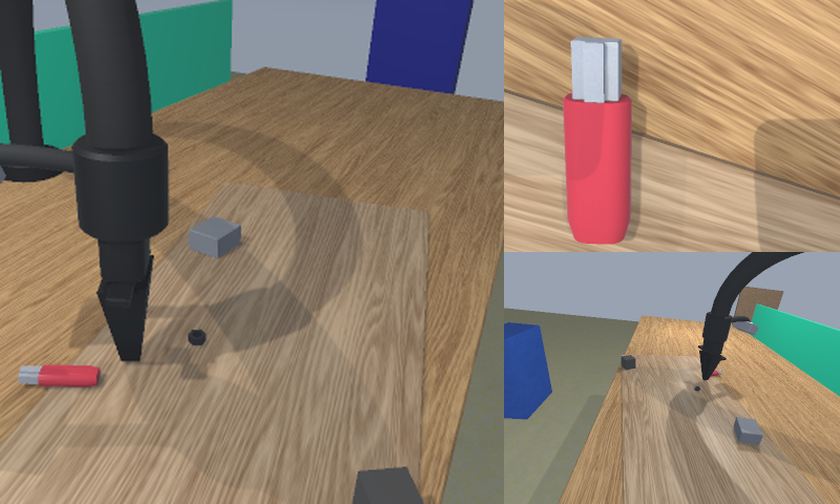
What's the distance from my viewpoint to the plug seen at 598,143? 0.130 meters.
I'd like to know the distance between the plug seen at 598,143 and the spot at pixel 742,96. About 0.042 meters.
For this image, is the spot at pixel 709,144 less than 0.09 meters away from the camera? no
